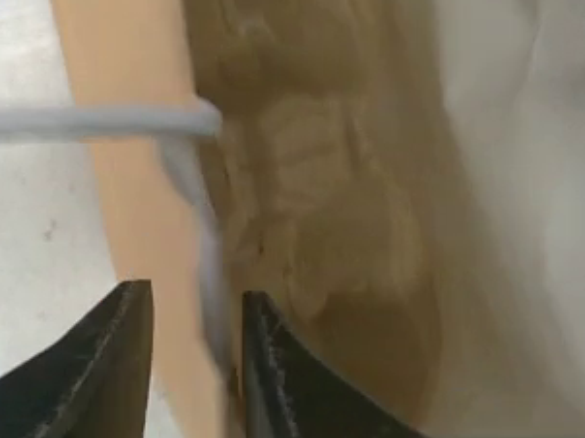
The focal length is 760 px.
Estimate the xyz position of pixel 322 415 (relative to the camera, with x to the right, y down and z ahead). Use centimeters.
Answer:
(0.3, 2.2, 8.5)

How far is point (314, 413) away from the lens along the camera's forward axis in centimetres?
8.5

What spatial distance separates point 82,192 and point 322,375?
0.291 m

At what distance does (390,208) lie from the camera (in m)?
0.244

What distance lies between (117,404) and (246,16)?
6.28 inches

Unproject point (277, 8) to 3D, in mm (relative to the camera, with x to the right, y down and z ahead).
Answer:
(-5, -67, 242)

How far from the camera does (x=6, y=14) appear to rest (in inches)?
13.50

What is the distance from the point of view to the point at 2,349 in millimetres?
368

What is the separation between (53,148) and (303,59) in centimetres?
16.7

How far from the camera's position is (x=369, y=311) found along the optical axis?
0.242 metres

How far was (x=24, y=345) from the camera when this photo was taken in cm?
37.1

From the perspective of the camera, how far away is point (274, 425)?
0.277 feet

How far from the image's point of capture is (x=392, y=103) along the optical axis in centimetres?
24.4

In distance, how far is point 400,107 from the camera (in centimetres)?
24.2

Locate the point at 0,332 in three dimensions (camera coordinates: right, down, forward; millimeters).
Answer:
(-145, 56, 367)
